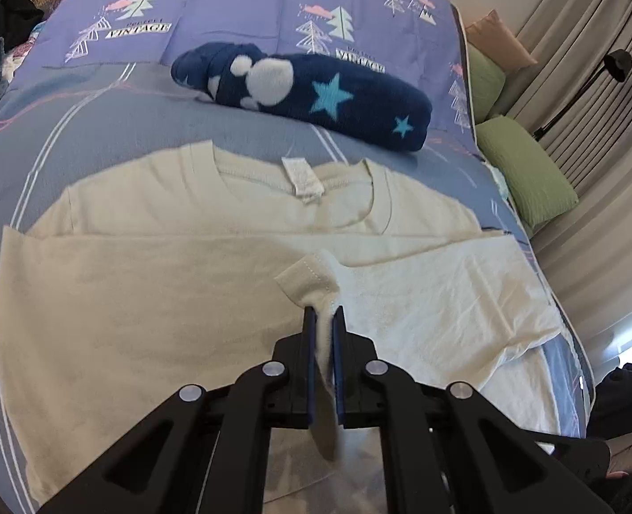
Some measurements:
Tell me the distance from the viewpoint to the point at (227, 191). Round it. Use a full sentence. From the viewpoint of this photo, the point at (227, 191) is 0.19 metres away.
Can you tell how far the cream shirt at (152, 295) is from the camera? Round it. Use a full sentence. The camera's distance to the cream shirt at (152, 295) comes out to 0.13 metres.
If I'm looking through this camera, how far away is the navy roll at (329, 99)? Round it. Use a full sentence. The distance from the camera to the navy roll at (329, 99) is 0.29 metres.
